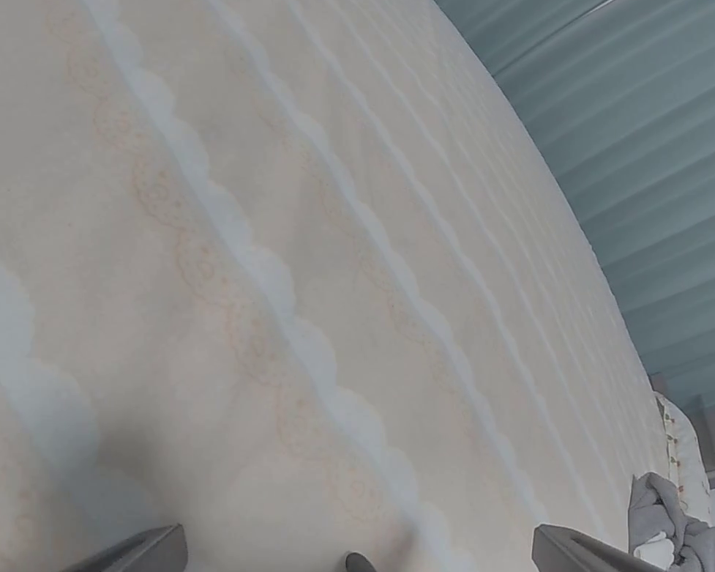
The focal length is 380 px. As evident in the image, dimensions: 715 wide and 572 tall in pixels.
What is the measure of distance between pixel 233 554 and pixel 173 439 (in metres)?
0.033

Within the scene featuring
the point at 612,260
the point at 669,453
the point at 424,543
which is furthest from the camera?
the point at 612,260

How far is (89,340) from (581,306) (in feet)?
1.932

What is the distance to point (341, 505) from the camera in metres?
0.107

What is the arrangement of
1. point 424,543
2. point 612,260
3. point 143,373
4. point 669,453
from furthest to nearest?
point 612,260 → point 669,453 → point 424,543 → point 143,373

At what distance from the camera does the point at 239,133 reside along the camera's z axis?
15.1 centimetres

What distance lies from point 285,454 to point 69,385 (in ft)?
0.201

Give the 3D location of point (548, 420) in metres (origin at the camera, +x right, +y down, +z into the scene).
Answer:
(0.142, 0.095, 0.251)

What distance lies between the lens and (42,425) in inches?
2.52

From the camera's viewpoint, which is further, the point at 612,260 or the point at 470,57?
the point at 612,260

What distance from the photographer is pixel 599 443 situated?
13.23 inches

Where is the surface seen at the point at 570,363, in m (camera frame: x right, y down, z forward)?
(0.217, 0.073, 0.350)

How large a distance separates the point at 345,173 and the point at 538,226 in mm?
397

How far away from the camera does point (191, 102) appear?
140 mm

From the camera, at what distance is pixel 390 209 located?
0.207 metres

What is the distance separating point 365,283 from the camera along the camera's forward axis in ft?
0.538

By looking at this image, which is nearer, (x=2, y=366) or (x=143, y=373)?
(x=2, y=366)

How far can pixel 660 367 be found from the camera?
1.293 meters

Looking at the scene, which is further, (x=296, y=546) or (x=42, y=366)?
(x=296, y=546)

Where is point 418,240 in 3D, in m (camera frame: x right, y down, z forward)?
(0.034, -0.026, 0.215)

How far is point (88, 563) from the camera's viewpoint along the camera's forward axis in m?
0.052

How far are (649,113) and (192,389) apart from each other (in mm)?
1490

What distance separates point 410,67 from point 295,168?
0.295m
